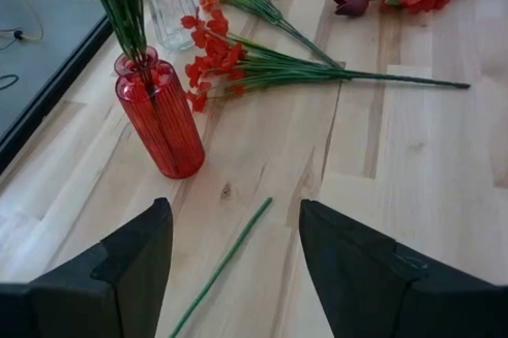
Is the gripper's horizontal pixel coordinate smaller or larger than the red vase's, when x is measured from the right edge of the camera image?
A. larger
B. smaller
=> B. smaller
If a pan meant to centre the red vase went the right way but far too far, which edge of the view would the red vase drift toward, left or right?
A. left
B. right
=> B. right
